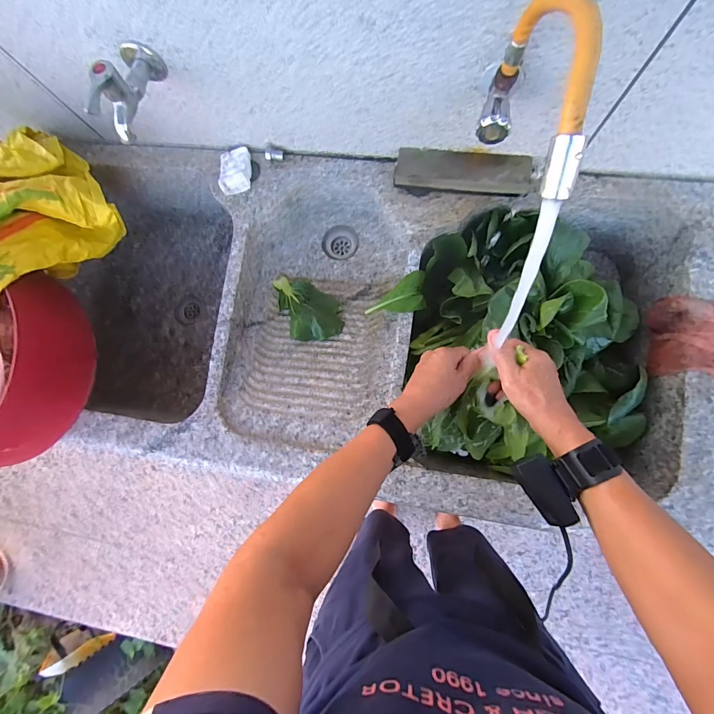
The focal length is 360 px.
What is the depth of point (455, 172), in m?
0.539
